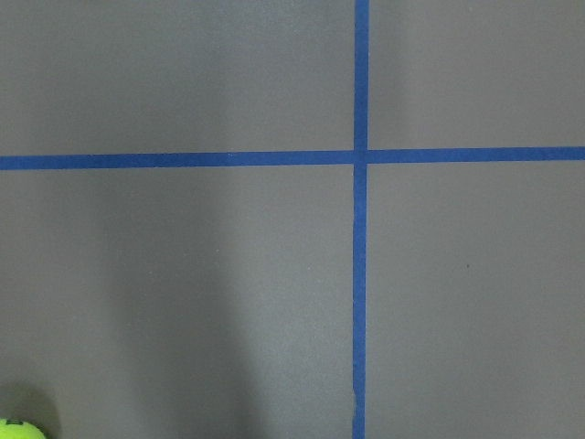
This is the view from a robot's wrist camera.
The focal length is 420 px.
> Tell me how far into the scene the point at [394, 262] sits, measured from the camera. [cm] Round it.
32cm
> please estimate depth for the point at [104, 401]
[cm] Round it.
33cm
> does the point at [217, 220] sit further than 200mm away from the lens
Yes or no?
yes
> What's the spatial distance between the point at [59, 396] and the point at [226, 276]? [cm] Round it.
16cm
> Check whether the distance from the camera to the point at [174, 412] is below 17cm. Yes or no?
no
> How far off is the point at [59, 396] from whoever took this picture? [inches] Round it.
13in
